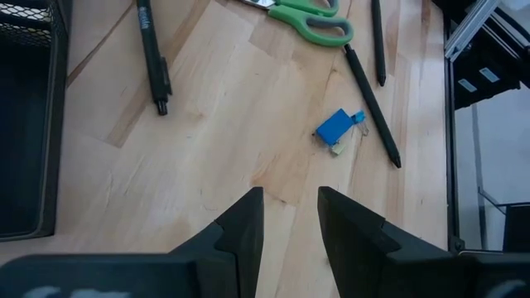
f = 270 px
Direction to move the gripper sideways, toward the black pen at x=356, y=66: right.
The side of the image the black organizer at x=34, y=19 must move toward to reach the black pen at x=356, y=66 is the right.
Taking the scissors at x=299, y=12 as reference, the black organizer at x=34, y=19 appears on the left side in the photo.
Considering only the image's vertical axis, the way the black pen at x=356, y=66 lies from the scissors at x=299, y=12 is down.
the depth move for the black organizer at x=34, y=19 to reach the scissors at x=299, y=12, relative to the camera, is farther
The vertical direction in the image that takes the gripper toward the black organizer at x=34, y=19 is up.
